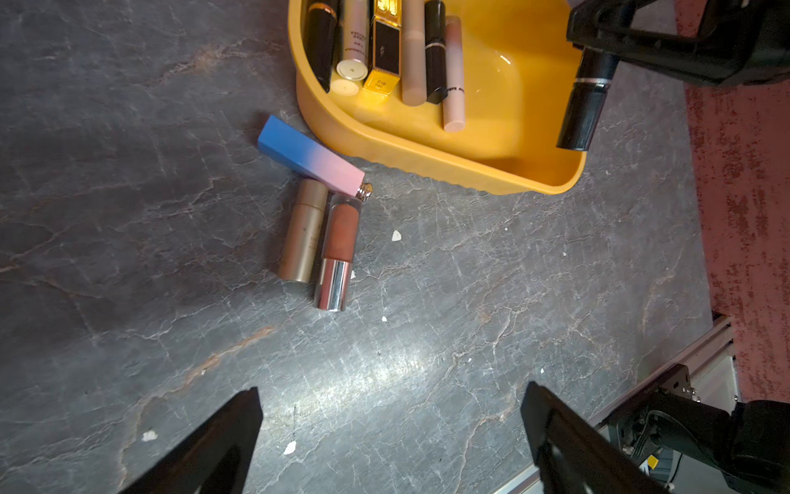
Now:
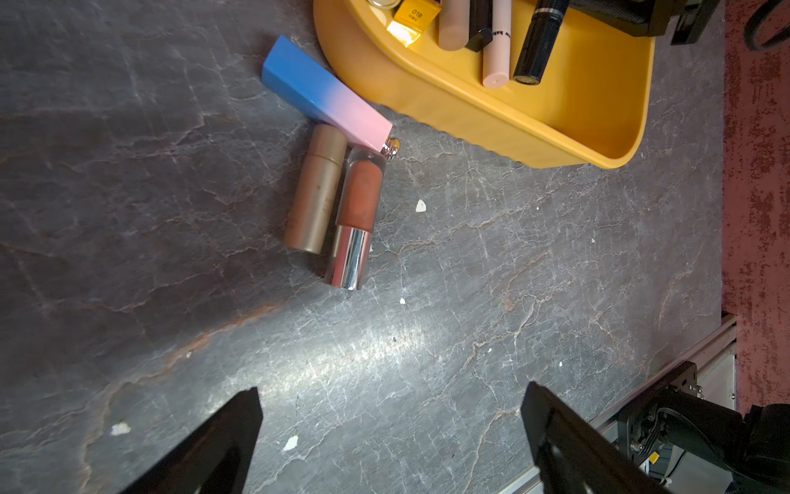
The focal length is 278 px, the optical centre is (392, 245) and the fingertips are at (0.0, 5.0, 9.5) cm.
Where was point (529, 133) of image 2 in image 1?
[476, 173]
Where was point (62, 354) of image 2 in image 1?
[106, 374]
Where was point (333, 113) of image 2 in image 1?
[315, 170]
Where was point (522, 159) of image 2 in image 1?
[485, 189]
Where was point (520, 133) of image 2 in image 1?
[470, 173]
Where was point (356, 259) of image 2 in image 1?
[339, 285]
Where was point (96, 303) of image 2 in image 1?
[131, 333]
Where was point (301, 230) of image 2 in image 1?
[292, 264]
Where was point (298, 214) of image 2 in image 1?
[289, 252]
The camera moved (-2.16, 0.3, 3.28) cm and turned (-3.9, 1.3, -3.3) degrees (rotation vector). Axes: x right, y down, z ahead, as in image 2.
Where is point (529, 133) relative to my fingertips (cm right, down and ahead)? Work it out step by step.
In image 1: (476, 173)
Lens distortion: small
Corrected for the turn = (476, 173) rotated by (3.9, -1.3, 3.3) degrees = (475, 158)
Disparity in x = 475 - 529 = -54 px
Pixels from centre = 475 - 392 = 83 px
Depth = (focal length * move right - pixels from centre * move ahead) / disparity = (278 * (-2.16) - 83 * 3.28) / (-54) = (-600.48 - 272.24) / (-54) = -872.72 / (-54) = 16.2 cm
Right of the camera ≈ 8.0 cm
Down from the camera ≈ -6.0 cm
From the fingertips = (right, down, depth) - fingertips = (8.0, -6.0, 16.2) - (0.0, 5.0, 9.5) = (8.0, -11.0, 6.7) cm
Between the fingers? no
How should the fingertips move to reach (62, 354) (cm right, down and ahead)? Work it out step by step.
In image 1: (106, 374)
Lens distortion: small
Corrected for the turn = (106, 374) rotated by (3.9, -1.3, 3.3) degrees = (94, 338)
Disparity in x = 94 - 62 = 32 px
Pixels from centre = 94 - 392 = -298 px
Depth = (focal length * move right - pixels from centre * move ahead) / disparity = (278 * (-2.16) - (-298) * 3.28) / 32 = (-600.48 - (-977.44)) / 32 = 376.96 / 32 = 11.8 cm
Right of the camera ≈ -14.1 cm
Down from the camera ≈ 4.4 cm
From the fingertips = (right, down, depth) - fingertips = (-14.1, 4.4, 11.8) - (0.0, 5.0, 9.5) = (-14.1, -0.6, 2.3) cm
Between the fingers? no
